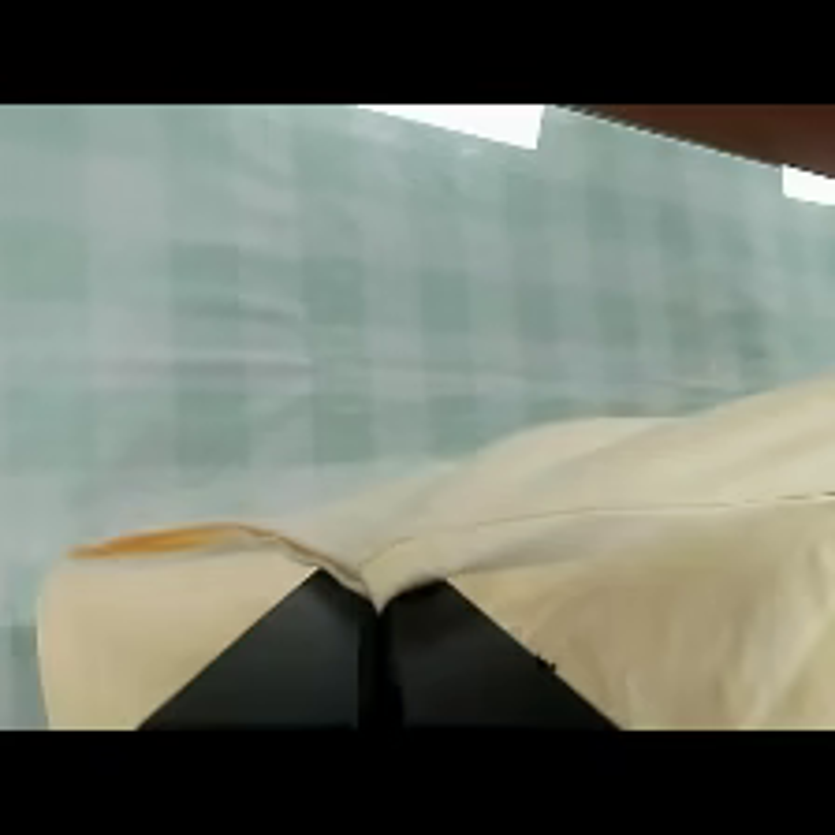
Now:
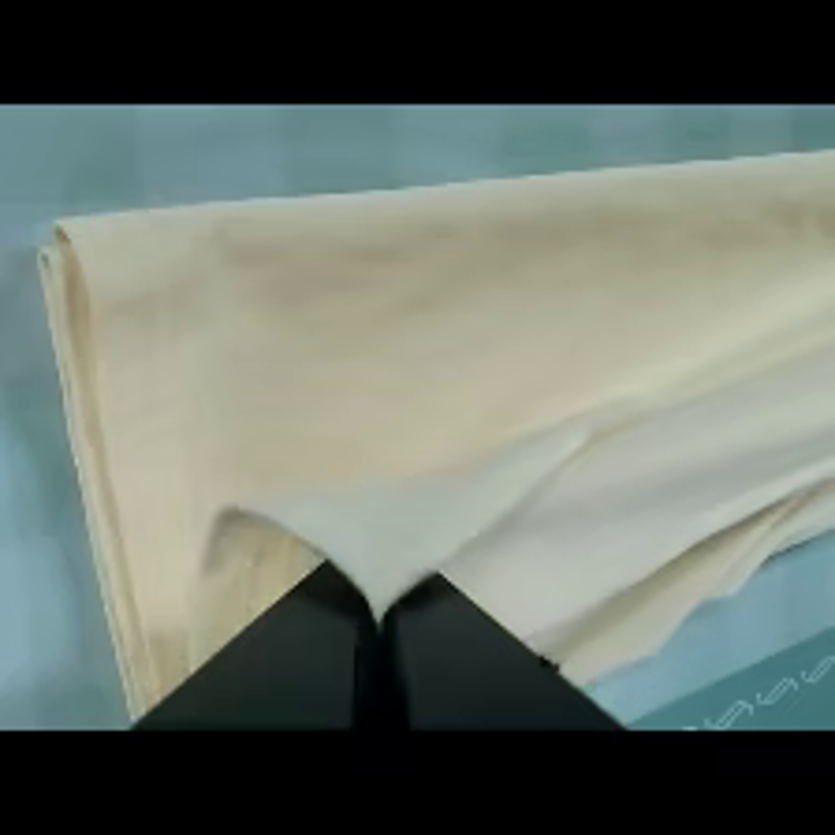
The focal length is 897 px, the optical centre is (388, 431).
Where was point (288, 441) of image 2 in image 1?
[162, 445]
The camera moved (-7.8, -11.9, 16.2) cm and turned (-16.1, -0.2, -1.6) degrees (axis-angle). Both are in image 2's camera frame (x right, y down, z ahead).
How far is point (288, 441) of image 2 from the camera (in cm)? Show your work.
In image 1: (162, 445)
Lens distortion: small
Without the rotation = (162, 445) rotated by (16.1, 0.2, 1.6) degrees = (160, 181)
Disparity in y = 181 - 441 = -260 px
Pixels from centre = 181 - 431 = -250 px
Depth = (focal length × move down - pixels from centre × move ahead) / disparity = (897 × (-11.9) - (-250) × 16.2) / (-260) = (-10674.3 - (-4050)) / (-260) = -6624.3 / (-260) = 25.5 cm
